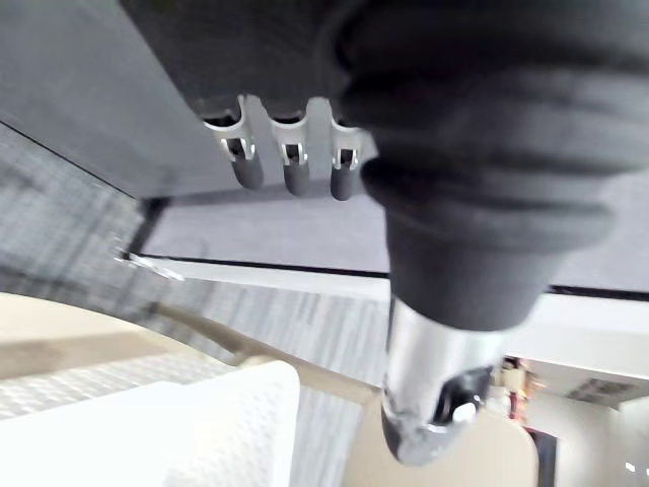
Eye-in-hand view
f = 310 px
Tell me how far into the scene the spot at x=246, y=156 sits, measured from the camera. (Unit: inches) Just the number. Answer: 6.0
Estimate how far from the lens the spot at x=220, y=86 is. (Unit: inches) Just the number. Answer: 2.7
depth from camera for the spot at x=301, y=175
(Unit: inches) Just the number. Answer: 7.3
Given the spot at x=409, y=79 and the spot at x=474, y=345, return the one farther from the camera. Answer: spot at x=474, y=345
